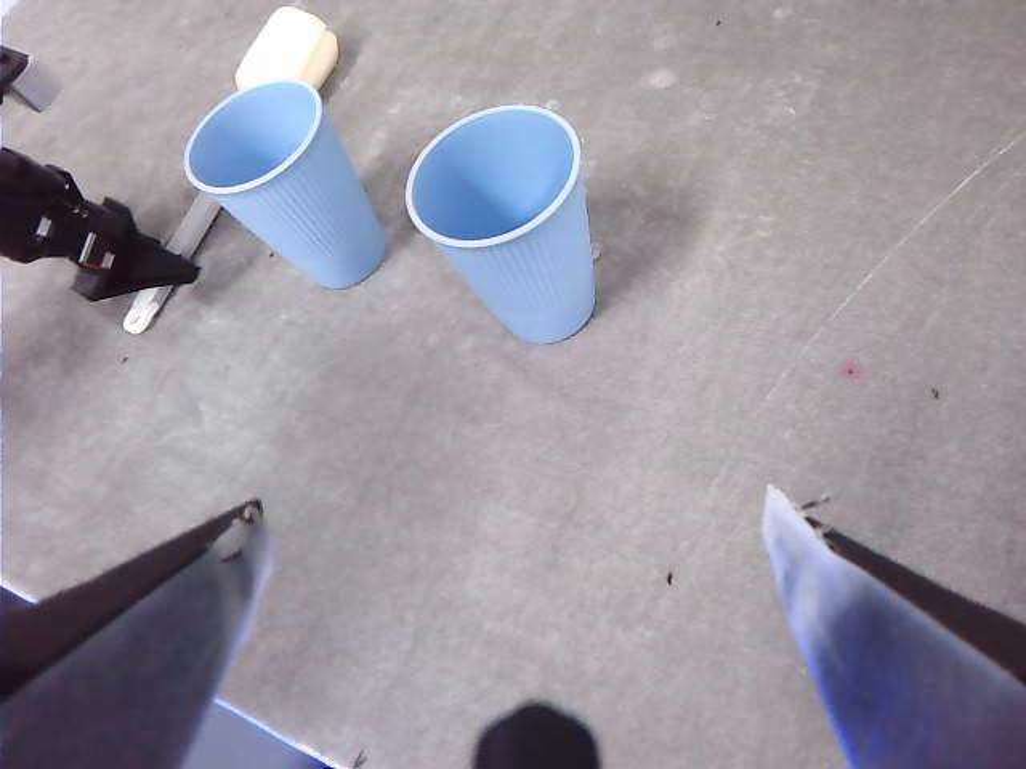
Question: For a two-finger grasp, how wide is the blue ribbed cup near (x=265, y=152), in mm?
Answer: 70mm

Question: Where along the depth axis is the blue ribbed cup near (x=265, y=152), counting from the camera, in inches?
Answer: 17.0in

